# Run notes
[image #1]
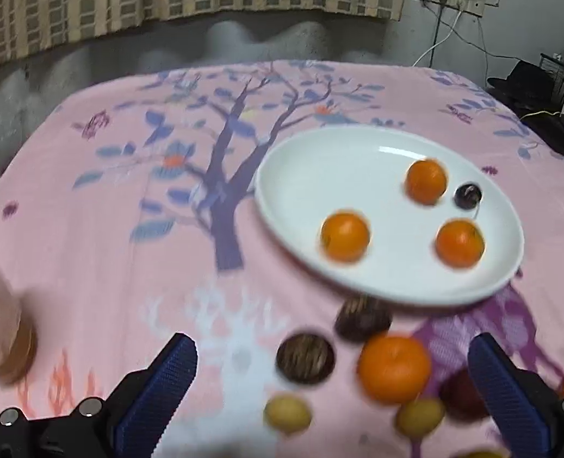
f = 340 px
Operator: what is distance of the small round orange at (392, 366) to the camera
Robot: About 0.169 m from the camera.
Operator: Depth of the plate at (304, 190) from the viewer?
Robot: Approximately 0.324 m.
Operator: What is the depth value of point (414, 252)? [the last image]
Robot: 0.270 m from the camera.
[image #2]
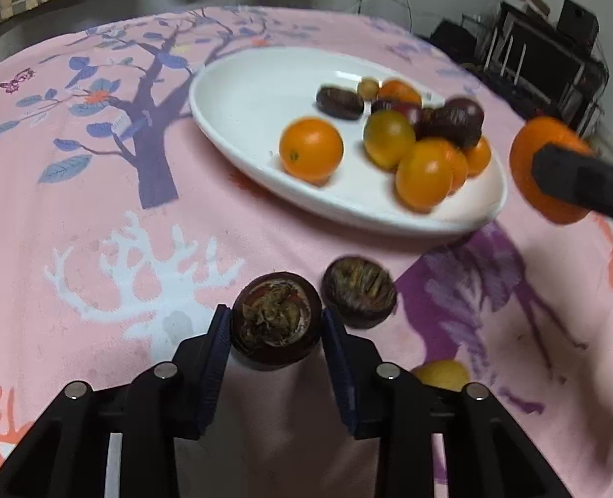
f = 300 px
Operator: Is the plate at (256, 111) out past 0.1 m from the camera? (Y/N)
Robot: Y
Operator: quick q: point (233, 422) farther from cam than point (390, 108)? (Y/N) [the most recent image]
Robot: N
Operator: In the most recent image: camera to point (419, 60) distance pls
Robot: Around 0.447 m.
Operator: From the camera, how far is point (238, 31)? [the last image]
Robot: It's about 0.363 m away.
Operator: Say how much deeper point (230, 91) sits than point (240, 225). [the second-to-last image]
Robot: 0.226 m.
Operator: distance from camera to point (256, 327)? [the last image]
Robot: Looks like 0.108 m.
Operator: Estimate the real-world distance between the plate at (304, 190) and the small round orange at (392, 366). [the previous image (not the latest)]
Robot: 0.197 m or so.
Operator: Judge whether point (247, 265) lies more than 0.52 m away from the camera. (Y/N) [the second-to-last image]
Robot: N
